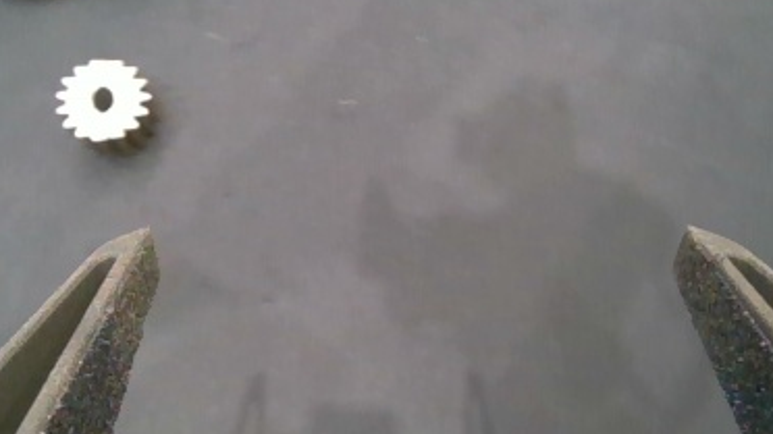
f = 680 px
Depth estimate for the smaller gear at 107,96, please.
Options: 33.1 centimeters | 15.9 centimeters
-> 33.1 centimeters
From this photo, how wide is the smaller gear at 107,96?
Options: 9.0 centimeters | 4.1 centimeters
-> 4.1 centimeters
